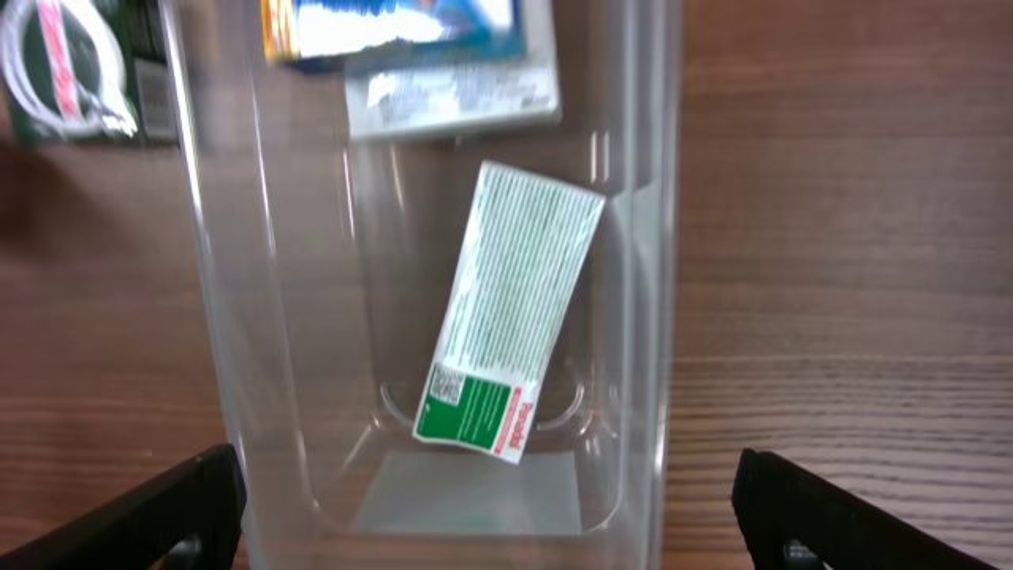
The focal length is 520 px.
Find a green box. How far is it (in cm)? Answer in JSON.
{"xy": [83, 48], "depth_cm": 21.0}
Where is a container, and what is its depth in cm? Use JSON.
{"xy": [333, 216], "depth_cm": 24.3}
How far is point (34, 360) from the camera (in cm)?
27.2
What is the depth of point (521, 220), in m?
0.20
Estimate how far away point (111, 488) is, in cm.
28.3
